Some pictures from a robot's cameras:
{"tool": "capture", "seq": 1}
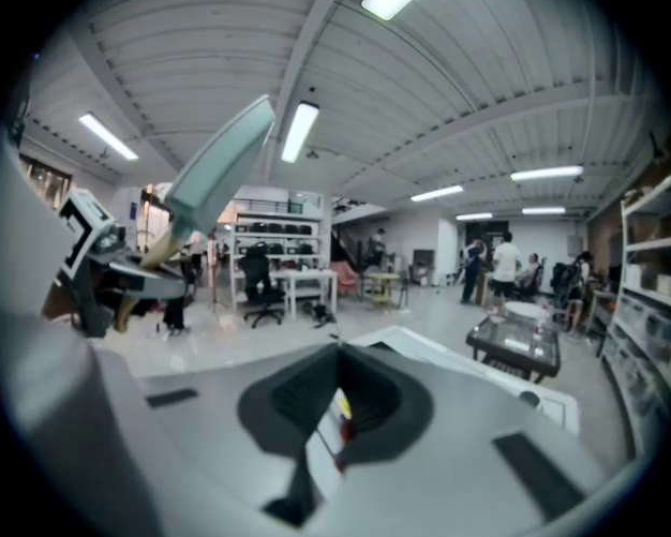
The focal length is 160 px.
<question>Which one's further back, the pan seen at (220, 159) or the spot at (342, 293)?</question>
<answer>I'd go with the spot at (342, 293).</answer>
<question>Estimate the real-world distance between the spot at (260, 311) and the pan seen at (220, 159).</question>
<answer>Approximately 2.77 metres.</answer>
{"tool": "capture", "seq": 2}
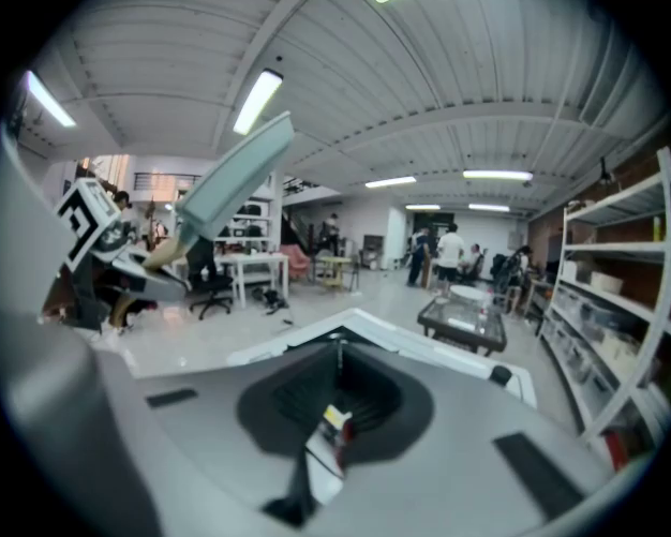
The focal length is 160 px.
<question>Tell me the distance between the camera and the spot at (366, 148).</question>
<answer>The camera is 2.67 metres from the spot at (366, 148).</answer>
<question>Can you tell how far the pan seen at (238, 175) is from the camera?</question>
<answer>It's roughly 0.14 metres from the lens.</answer>
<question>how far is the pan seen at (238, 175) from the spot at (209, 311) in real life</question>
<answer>It comes to 2.70 metres.</answer>
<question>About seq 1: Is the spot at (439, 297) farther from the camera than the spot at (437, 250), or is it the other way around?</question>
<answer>It would be the spot at (437, 250).</answer>
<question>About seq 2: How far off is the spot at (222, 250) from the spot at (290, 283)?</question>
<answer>~2.95 metres</answer>
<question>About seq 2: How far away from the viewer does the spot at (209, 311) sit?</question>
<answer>The spot at (209, 311) sits about 2.03 metres away.</answer>
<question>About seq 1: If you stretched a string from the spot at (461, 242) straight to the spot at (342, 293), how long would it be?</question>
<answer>About 5.34 metres apart.</answer>
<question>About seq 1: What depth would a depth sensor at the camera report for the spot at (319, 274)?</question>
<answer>Depth: 2.69 metres.</answer>
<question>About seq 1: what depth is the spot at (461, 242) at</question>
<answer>Close to 5.47 metres.</answer>
